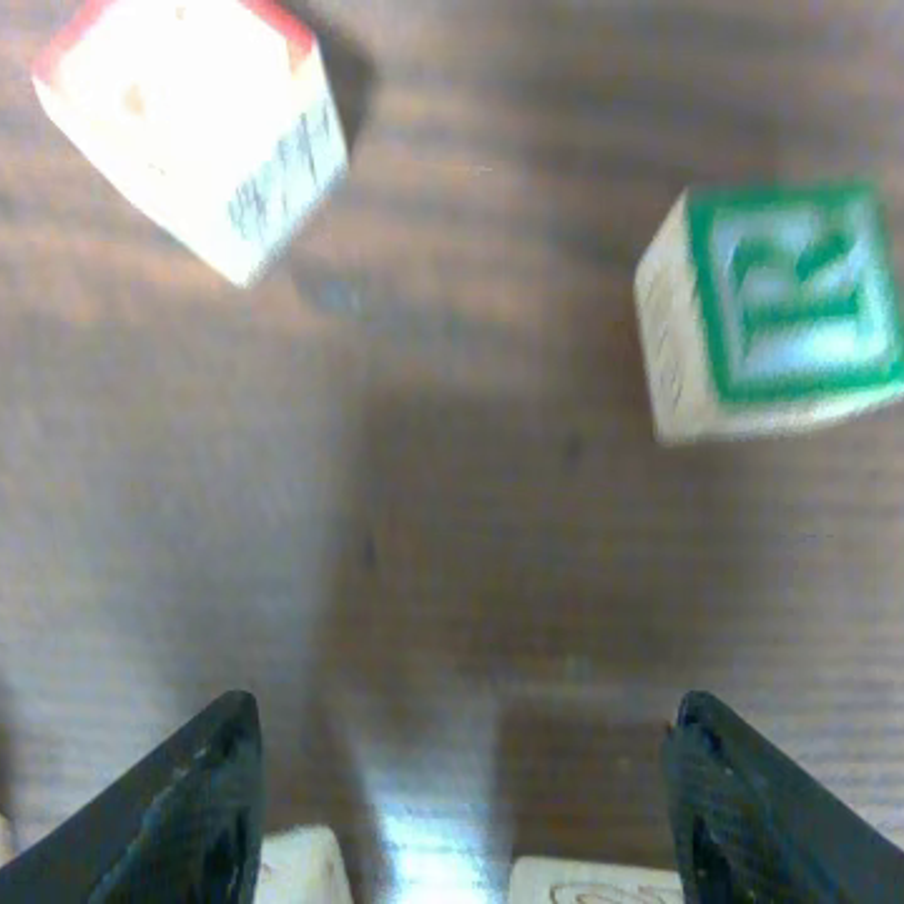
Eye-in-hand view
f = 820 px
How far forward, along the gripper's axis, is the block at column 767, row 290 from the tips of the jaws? approx. 3.7 cm
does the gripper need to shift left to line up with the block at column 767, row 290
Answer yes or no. no
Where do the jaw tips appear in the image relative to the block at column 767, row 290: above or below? below
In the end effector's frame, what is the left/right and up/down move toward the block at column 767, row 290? 4.2 cm to the right, 4.4 cm up
